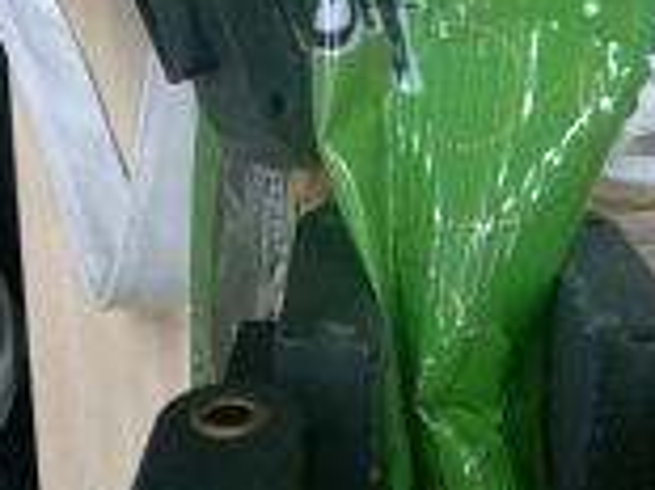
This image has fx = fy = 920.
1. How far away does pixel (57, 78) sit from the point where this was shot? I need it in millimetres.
Approximately 318 millimetres
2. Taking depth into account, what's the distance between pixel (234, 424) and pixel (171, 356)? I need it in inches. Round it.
Approximately 9 inches
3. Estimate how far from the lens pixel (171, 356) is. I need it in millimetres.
Approximately 306 millimetres
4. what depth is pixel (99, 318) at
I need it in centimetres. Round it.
Approximately 31 centimetres
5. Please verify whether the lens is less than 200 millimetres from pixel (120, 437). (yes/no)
No
